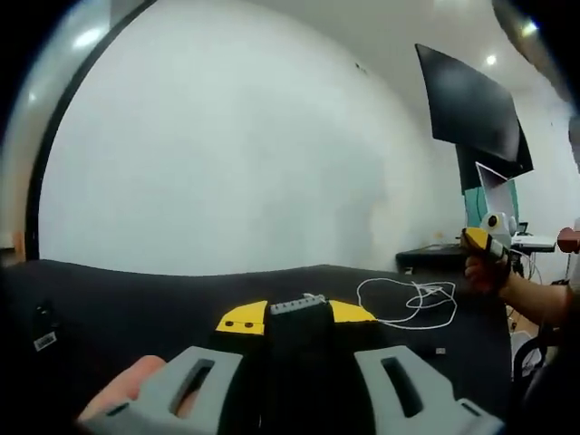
The camera sees the spot at (188, 314) at a depth of 0.25 meters.
From the lens, the spot at (146, 229) is about 0.43 meters away.
From where the picture was taken, the spot at (373, 66) is about 1.30 meters away.
